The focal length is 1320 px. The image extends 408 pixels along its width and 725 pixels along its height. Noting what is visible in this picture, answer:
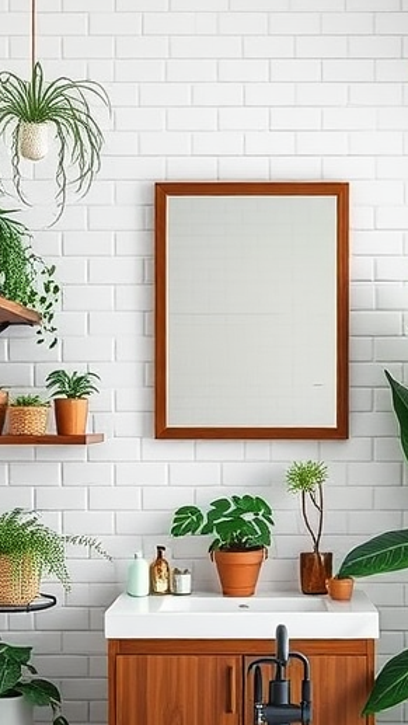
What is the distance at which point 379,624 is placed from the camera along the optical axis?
431 cm

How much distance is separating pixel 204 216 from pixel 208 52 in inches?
22.2

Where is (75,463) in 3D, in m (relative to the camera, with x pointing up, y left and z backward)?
(-0.35, 0.45, -4.60)

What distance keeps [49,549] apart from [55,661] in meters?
0.51

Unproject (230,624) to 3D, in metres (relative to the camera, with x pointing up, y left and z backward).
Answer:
(-0.81, -0.08, -4.03)

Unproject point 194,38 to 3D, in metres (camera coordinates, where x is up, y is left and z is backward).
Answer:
(1.11, 0.03, -4.64)

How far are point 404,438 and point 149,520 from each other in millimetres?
975

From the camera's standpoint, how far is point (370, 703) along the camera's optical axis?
155 inches

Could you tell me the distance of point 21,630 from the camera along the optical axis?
457 cm

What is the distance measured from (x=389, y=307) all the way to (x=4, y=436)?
1381 millimetres

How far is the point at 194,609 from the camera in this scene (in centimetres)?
426

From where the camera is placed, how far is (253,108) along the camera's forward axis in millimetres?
4628

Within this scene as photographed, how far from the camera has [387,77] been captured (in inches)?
182

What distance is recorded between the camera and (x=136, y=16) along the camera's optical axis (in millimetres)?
4653

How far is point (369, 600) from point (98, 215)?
1614 mm

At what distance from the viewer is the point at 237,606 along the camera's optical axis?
4257 millimetres

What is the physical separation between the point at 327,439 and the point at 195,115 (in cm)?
120

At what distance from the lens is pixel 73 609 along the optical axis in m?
4.56
